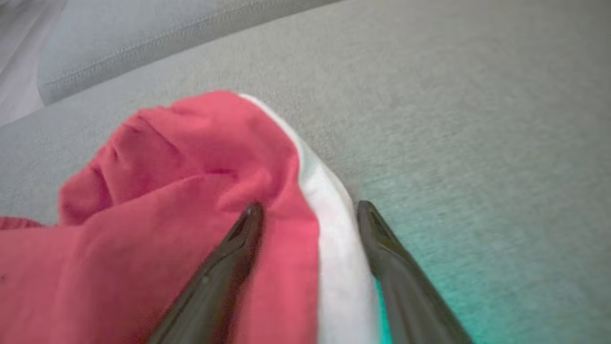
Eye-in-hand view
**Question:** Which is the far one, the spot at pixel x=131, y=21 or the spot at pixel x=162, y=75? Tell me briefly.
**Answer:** The spot at pixel x=131, y=21, it's more distant.

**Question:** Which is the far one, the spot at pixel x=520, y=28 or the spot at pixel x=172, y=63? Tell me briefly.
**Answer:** The spot at pixel x=172, y=63, it's more distant.

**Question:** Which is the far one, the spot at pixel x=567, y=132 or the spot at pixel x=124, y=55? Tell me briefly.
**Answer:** The spot at pixel x=124, y=55, it's more distant.

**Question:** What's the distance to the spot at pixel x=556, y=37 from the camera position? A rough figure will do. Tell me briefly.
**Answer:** Roughly 154 mm from the viewpoint.

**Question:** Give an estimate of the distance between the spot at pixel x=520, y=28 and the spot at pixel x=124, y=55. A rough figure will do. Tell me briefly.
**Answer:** That's roughly 466 mm.

